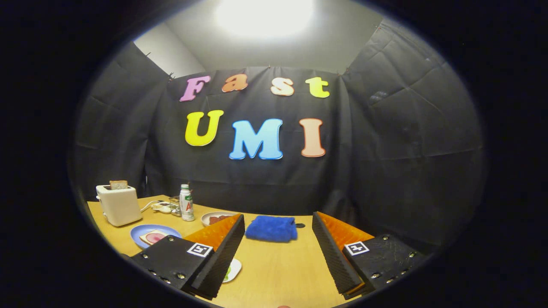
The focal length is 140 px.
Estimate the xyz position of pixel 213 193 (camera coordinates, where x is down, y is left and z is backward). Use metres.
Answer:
(0.199, 0.328, -0.636)

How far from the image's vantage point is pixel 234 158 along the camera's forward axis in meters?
0.656

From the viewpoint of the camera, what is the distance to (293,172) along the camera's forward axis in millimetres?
656

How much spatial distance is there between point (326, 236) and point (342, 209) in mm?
618

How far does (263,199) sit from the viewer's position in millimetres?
639

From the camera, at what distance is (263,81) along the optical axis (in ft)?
2.062

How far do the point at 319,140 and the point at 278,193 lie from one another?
353 mm

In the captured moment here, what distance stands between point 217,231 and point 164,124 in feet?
3.191

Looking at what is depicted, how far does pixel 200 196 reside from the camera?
24.95 inches

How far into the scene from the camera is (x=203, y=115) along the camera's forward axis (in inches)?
26.66

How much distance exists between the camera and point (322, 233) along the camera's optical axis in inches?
3.93

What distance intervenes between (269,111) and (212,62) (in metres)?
0.558

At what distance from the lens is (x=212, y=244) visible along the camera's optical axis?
0.230 feet

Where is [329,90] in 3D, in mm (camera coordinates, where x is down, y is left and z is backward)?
(-391, -250, -574)

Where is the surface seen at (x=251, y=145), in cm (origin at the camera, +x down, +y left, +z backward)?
(-7.7, 12.7, -66.2)

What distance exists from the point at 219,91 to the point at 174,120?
36.0cm

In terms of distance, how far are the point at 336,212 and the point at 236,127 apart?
0.692 m

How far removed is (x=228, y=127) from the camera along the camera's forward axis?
668mm
